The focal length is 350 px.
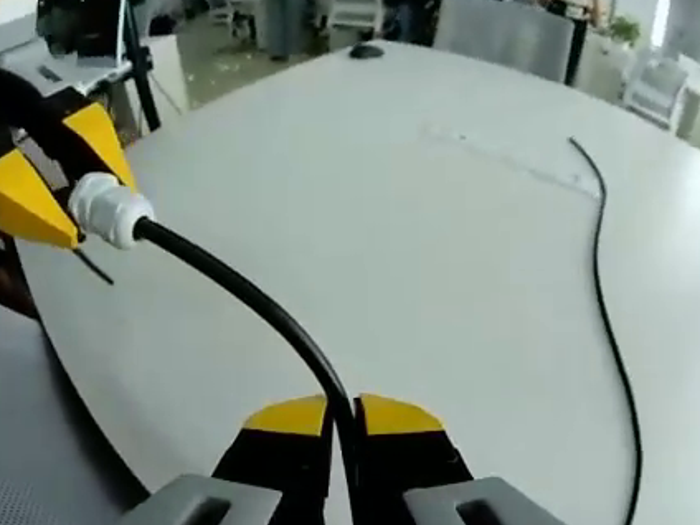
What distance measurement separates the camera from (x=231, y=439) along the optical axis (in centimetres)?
22.0

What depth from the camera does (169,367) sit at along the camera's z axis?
0.256 metres

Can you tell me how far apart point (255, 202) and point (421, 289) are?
0.222m

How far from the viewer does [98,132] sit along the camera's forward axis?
0.358 ft

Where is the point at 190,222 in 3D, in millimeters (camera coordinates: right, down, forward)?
(-188, -45, 381)

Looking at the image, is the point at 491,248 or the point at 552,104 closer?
the point at 491,248

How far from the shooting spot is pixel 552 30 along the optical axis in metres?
0.754

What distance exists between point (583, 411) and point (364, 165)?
0.390 meters

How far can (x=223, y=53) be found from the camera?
3630 millimetres

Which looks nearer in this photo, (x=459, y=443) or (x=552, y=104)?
(x=459, y=443)

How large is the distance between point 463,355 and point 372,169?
27.8 centimetres

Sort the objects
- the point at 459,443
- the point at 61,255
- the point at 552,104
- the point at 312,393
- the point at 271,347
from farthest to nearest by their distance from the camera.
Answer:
the point at 552,104 → the point at 61,255 → the point at 271,347 → the point at 312,393 → the point at 459,443

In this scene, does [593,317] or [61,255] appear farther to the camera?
[61,255]

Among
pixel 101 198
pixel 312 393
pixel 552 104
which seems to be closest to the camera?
pixel 101 198

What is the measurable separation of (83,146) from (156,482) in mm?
228

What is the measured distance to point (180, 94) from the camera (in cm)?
174.1

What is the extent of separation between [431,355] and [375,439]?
20.1 cm

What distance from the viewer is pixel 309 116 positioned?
57.1 centimetres

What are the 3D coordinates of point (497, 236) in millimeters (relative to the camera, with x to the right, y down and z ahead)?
(164, -26, 364)

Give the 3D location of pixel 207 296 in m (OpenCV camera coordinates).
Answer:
(-0.133, 0.034, 0.309)

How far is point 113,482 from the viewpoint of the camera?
0.187 meters

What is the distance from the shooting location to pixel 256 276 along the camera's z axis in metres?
0.327

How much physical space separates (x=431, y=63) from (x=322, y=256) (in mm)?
765
